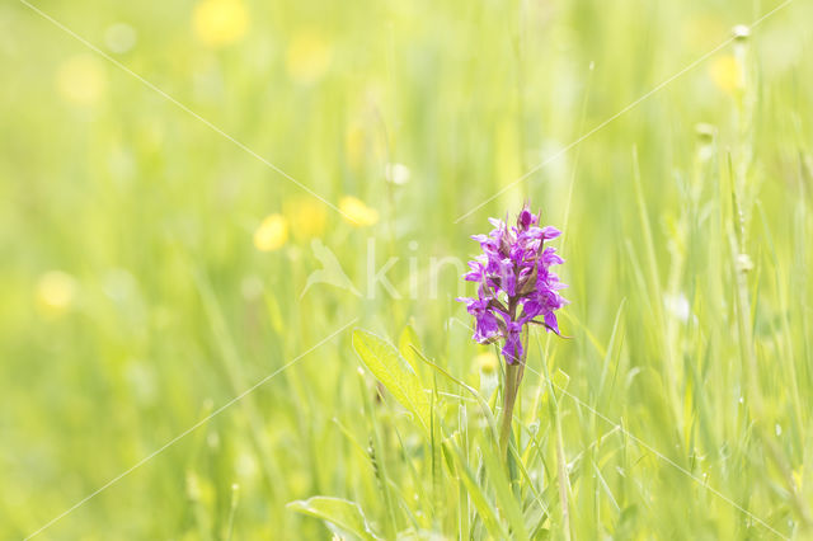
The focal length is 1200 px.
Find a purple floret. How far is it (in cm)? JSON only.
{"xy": [515, 283], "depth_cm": 48.6}
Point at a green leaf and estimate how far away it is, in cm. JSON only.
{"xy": [393, 374], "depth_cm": 51.0}
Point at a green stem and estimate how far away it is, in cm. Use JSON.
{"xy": [508, 405], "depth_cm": 48.6}
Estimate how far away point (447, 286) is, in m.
0.694
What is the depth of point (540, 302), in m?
0.491
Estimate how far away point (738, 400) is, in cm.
52.6
